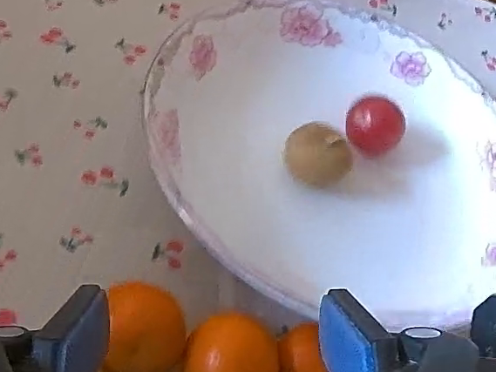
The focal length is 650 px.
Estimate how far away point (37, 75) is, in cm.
29.0
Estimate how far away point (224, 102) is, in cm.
29.3
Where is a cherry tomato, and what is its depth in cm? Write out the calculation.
Position in the image: (373, 119)
Edge pixels: (353, 104), (395, 145)
Size in the image = sqrt((395 - 353)**2 + (145 - 104)**2) = 59 px
Real size ~ 2.7 cm
Distance from the camera = focal length * real size / size in the image = 650 * 2.7 / 59 = 29.7 cm
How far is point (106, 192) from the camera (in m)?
0.258
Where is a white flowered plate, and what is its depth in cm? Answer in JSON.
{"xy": [426, 230], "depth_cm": 28.0}
